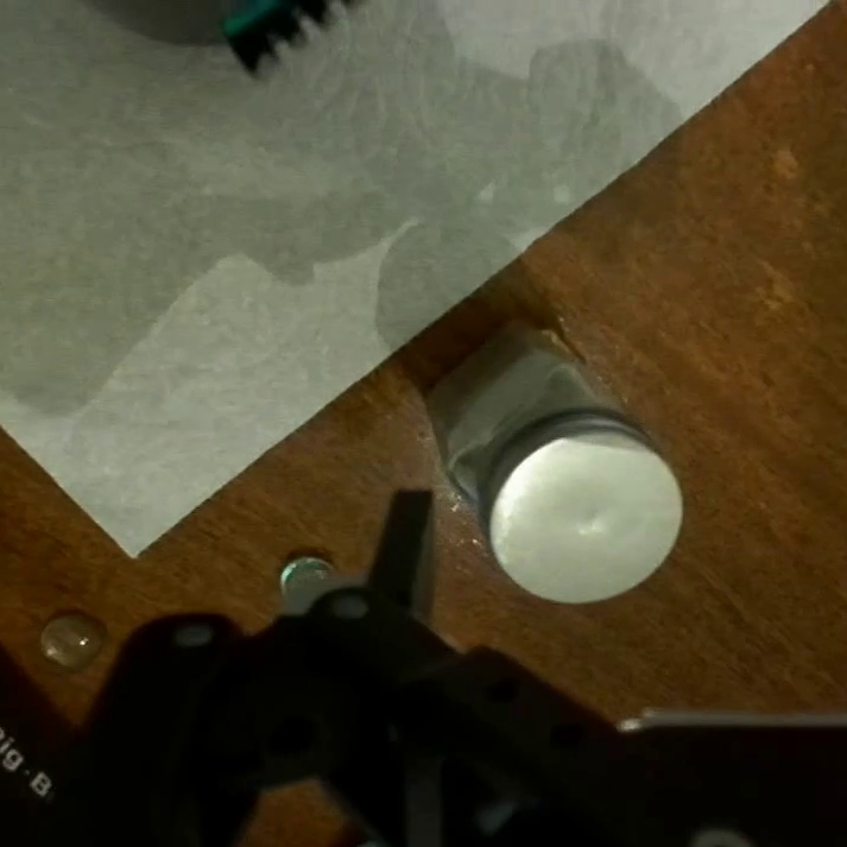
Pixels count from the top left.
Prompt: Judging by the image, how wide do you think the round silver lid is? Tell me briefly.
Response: Just about 1.6 inches.

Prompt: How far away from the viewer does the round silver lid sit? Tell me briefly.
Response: About 7.2 inches.

